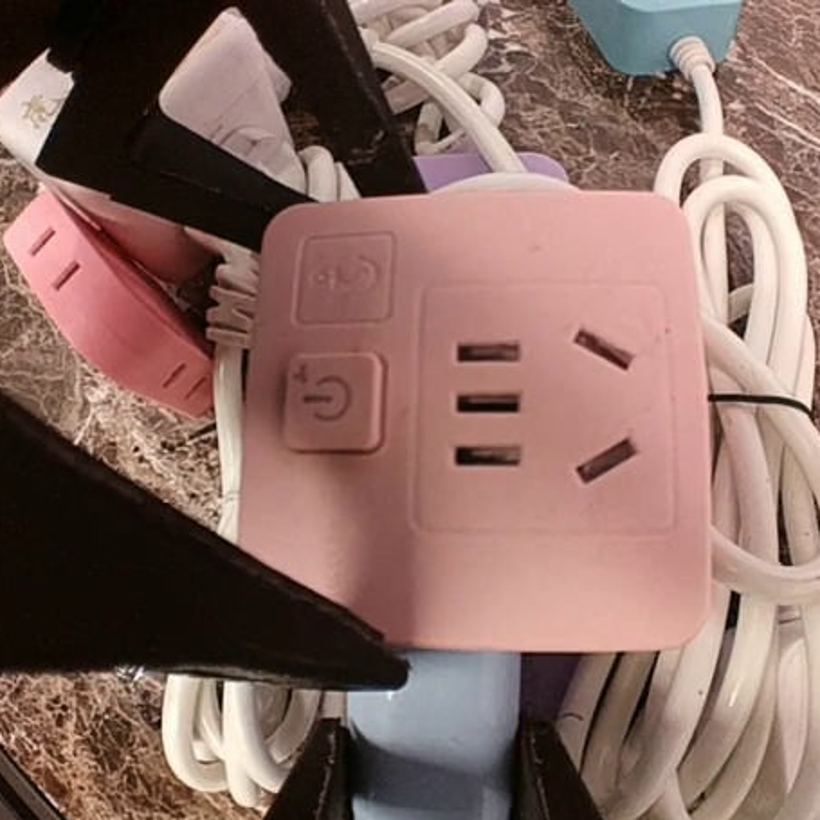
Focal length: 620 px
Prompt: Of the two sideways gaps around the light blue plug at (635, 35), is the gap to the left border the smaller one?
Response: no

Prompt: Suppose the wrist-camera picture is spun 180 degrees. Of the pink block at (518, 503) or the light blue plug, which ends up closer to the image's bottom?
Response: the light blue plug

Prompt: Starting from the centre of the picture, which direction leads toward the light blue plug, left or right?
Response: right

